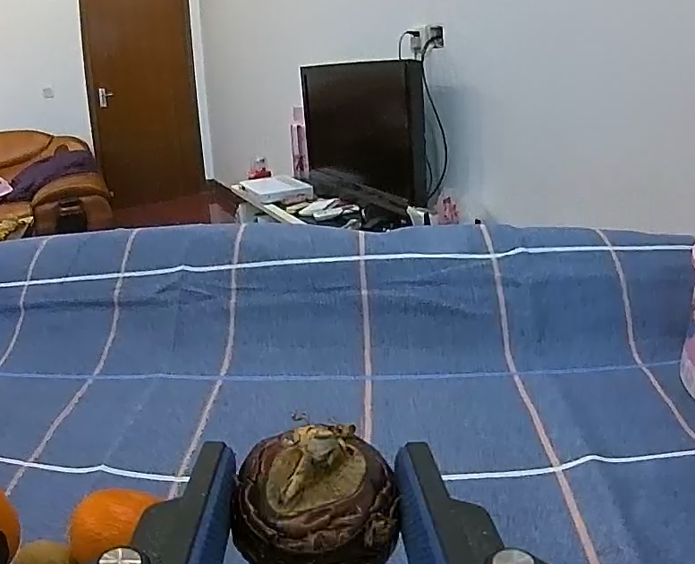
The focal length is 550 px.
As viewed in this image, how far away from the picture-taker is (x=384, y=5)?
69.62 inches

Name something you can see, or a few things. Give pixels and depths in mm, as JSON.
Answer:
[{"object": "dark brown mangosteen", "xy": [314, 513], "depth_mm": 103}, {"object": "small kiwi", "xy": [38, 559], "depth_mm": 162}]

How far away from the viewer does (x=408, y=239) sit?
0.381 metres

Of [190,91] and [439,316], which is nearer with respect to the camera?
[439,316]

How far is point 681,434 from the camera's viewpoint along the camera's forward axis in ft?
0.817

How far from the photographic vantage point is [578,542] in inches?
7.44

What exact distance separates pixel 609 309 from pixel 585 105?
3.240ft

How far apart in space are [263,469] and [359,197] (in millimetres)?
1793

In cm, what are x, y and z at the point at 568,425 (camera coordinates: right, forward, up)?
(11.7, 26.5, -7.4)

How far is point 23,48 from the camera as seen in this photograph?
337.8cm

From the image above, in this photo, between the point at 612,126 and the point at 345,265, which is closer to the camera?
the point at 345,265

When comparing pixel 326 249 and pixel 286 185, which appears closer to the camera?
pixel 326 249

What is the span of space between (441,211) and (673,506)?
1425mm

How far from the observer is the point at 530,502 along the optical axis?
216mm

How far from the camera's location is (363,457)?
0.370 ft

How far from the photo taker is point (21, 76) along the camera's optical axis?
3428mm

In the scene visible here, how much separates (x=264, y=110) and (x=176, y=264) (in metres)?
2.876

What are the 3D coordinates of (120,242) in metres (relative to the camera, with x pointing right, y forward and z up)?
(-0.177, 0.404, 0.032)
